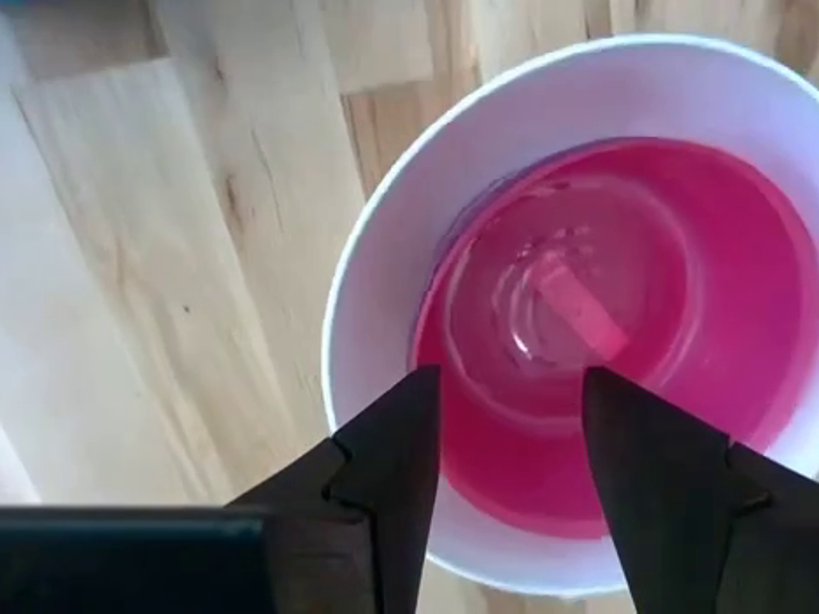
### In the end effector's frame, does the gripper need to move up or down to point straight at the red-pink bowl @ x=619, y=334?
Down

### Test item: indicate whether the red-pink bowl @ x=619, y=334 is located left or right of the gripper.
Right

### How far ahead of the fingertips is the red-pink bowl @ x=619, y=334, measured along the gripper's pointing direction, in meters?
0.087 m

